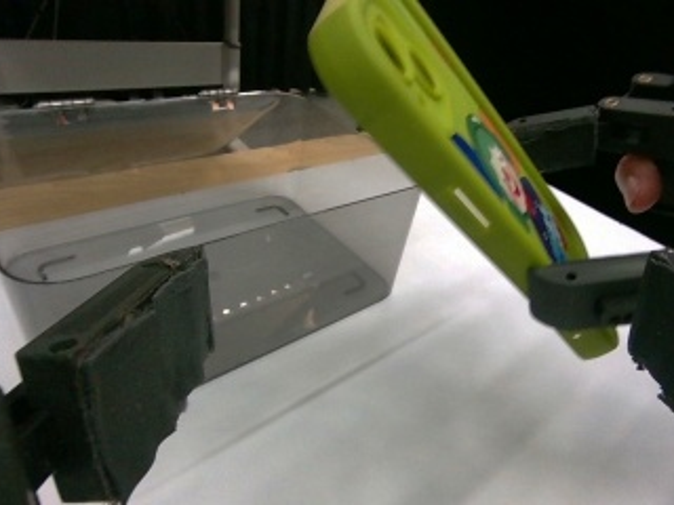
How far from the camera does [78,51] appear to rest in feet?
4.886

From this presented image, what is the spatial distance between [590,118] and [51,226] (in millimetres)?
344

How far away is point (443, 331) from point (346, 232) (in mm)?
114

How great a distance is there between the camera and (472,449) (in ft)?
0.827

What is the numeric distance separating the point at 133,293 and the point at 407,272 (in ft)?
1.032

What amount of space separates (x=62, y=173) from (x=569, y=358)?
376 millimetres

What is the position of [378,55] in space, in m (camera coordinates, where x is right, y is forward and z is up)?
(0.009, 0.095, 0.041)

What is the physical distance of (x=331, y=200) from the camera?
0.393 metres

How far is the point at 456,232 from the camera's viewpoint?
1.435ft

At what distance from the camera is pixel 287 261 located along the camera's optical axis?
25.1 cm

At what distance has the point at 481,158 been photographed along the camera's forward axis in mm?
134

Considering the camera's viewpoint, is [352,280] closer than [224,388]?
No

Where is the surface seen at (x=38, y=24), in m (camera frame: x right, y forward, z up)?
(-0.879, 1.440, 0.679)

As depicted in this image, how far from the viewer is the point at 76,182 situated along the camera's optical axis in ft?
1.089

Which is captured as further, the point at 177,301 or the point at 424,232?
the point at 424,232

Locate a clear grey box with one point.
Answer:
(194, 240)

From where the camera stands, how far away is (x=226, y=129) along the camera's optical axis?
1.237ft

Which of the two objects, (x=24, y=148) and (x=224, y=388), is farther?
(x=24, y=148)

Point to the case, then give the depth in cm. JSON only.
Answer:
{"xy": [439, 137], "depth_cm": 10.5}
